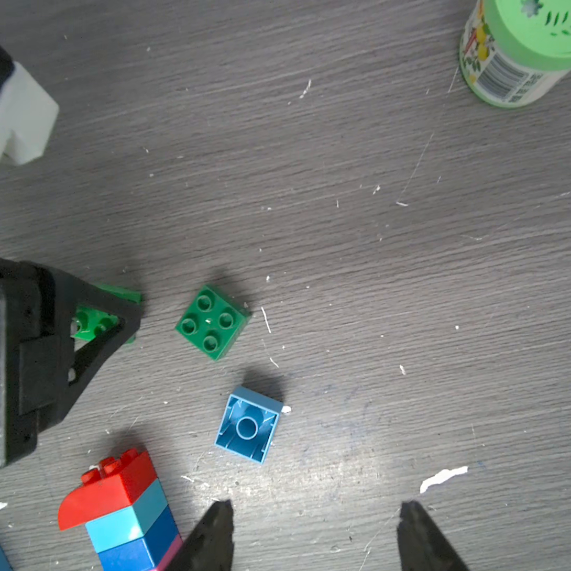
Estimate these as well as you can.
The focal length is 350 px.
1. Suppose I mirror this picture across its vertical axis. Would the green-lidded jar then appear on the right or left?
left
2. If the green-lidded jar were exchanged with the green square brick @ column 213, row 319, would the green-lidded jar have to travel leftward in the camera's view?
yes
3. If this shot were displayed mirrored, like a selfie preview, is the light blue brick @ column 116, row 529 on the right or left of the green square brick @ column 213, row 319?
right
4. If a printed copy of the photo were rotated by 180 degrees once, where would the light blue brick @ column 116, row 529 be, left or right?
right
